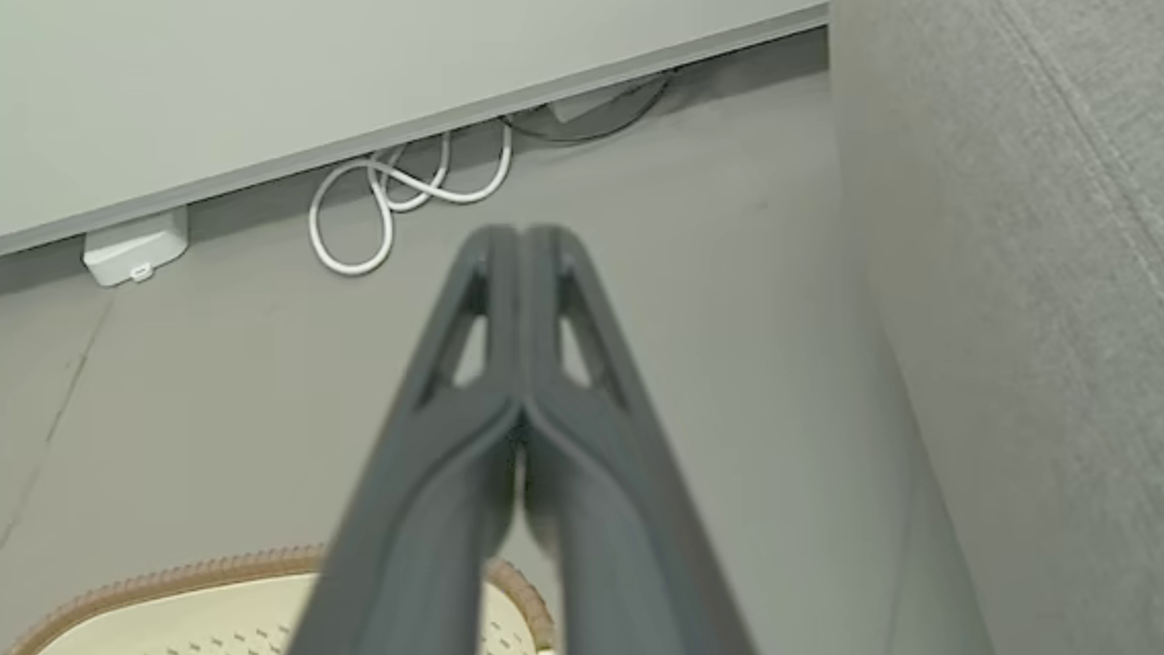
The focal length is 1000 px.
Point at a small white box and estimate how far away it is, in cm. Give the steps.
Position in the image: (140, 245)
Opposite edges: (86, 264), (187, 235)
Size in pixels = √((187 − 86)² + (264 − 235)²) = 105 px
Real size ≈ 9.7 cm
Depth = focal length × real size / size in pixels = 1000 × 9.7 / 105 = 92.4 cm
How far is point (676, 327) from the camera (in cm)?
71.2
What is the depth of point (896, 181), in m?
0.40
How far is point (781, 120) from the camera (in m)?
0.84
